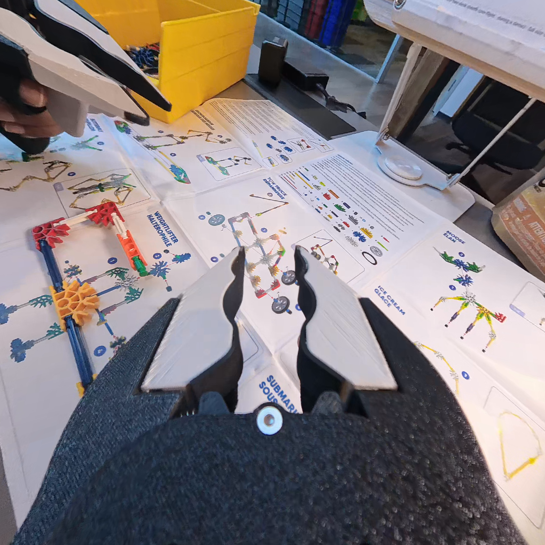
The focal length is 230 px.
### How far is the rod-and-connector build at (76, 303) from me, looking through this camera (inches)? Leave out the unit.
6.3

### Can you see whether the spot at (192, 134) or the spot at (318, 41) is farther from the camera?
spot at (318, 41)

### What is the depth value of the spot at (430, 273) (inches)? Leave out the unit.
9.9

### The spot at (363, 183): more than 30 inches from the lens or not? (yes/no)
no

### Does the gap between the lens and the spot at (325, 312) exceed 8 inches? (yes/no)
no

### Which is nearer to us in this shot, the spot at (28, 316) or the spot at (224, 287)?
spot at (224, 287)

